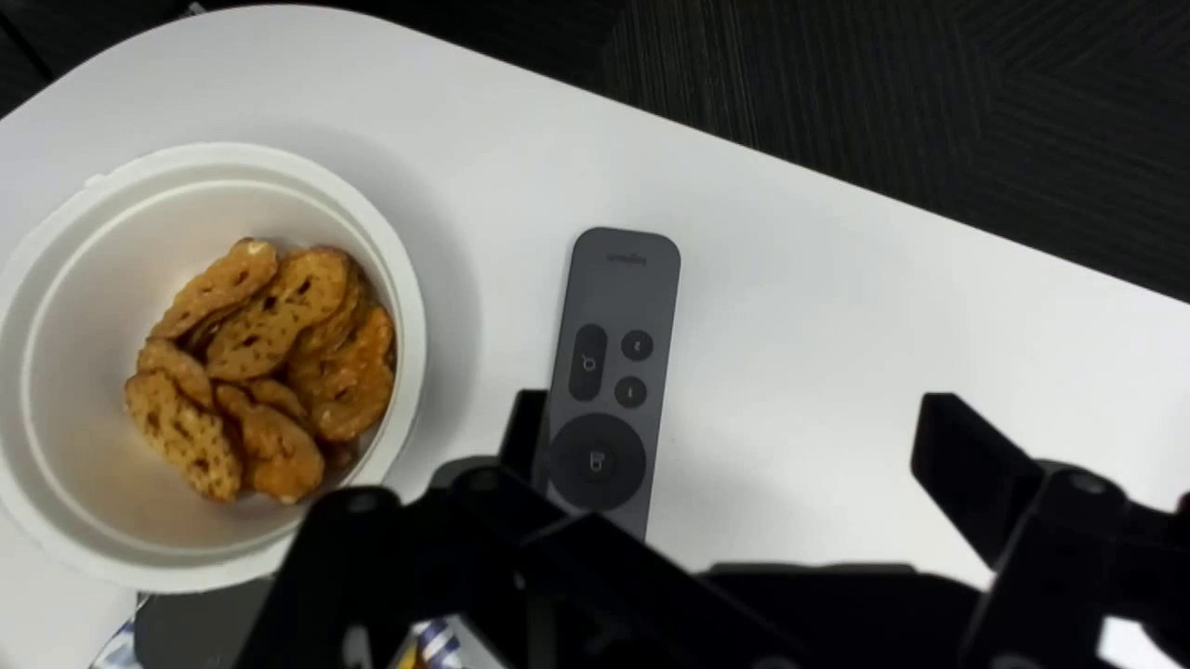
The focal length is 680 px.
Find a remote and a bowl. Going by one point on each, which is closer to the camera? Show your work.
Remote: pixel (618, 298), depth ≈ 28.5 cm
Bowl: pixel (102, 278), depth ≈ 25.7 cm
Depths: 25.7 < 28.5
Answer: bowl
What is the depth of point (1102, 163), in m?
1.104
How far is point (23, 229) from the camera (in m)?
0.298
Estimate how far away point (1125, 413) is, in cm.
27.9
